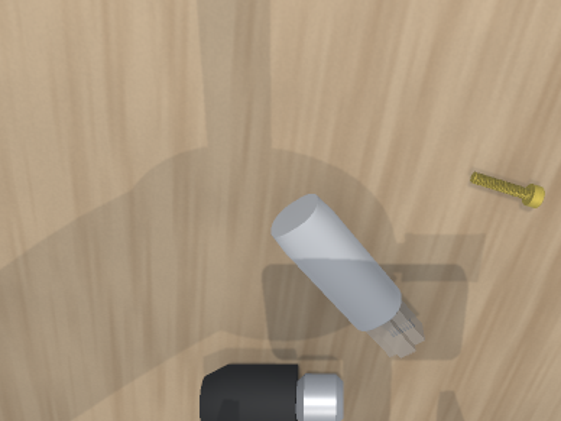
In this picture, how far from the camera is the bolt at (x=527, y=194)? 5.5 in or so.
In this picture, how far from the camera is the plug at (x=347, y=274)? 5.7 in or so.
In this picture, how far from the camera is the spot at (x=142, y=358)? 7.3 in or so.
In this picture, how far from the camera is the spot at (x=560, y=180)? 5.5 in or so.
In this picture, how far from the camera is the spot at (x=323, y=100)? 5.3 in or so.
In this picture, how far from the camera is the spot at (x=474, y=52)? 4.9 in or so.
